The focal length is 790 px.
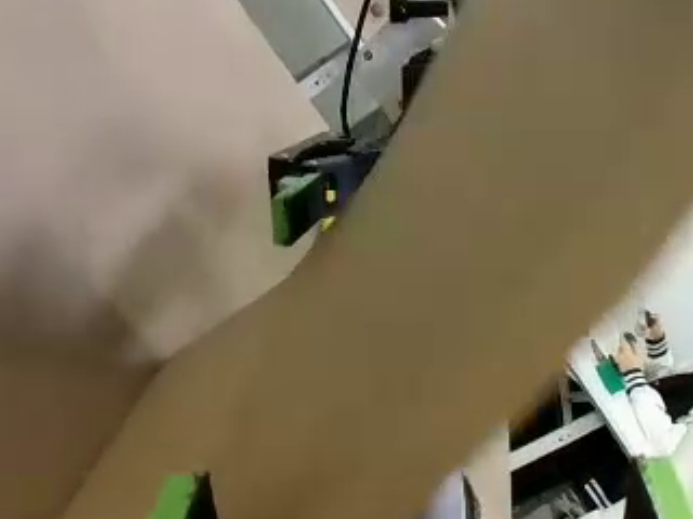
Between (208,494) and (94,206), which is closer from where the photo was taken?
(208,494)

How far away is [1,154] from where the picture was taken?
34.6cm

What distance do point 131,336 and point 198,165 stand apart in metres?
0.175

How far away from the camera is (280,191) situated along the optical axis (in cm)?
35.5

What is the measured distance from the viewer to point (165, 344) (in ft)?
1.270

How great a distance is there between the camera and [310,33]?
2816mm

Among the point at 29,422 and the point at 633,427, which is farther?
the point at 633,427

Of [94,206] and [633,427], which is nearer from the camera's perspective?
[94,206]

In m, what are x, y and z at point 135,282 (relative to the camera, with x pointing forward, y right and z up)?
(0.390, -0.108, -0.012)

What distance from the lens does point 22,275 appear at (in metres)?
0.322

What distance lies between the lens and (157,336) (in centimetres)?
38.3

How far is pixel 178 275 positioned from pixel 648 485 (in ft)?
1.107

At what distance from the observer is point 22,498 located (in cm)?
26.4

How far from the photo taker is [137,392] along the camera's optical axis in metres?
0.351

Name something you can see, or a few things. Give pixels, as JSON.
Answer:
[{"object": "lid", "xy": [538, 215]}]

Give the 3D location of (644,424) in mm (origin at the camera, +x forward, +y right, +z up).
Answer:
(2041, 825, -463)

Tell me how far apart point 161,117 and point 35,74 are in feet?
0.367

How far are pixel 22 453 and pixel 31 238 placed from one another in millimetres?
107
